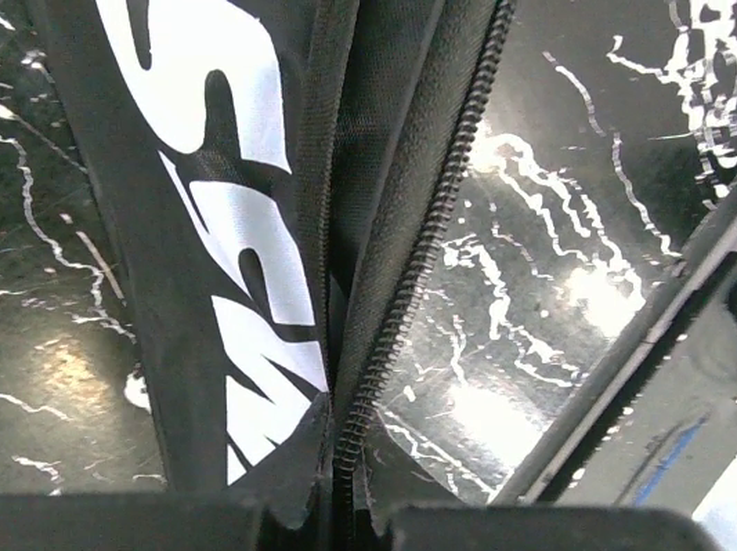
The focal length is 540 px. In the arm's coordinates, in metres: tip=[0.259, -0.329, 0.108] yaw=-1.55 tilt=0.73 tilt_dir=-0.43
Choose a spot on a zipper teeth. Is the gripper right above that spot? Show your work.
Zipper teeth: pixel (426, 249)
Spot straight below the gripper: (267, 335)
Error right in the picture ~ -0.002 m
Error up in the picture ~ 0.046 m
Picture right, in the arm's axes = (cos(yaw), sin(yaw)) = (cos(-1.55), sin(-1.55)) = (0.021, -1.000)
Picture up, in the arm's axes = (-sin(yaw), cos(yaw)) = (1.000, 0.021)
Move = error right * picture right + error up * picture up = -0.002 * (0.021, -1.000) + 0.046 * (1.000, 0.021) = (0.046, 0.003) m
Target = tip + move = (0.259, -0.329) + (0.046, 0.003) = (0.305, -0.326) m
Distance to move = sqrt(0.046**2 + 0.003**2) = 0.046 m
Lined up (within 0.02 m)? 0.046 >= 0.02, so no
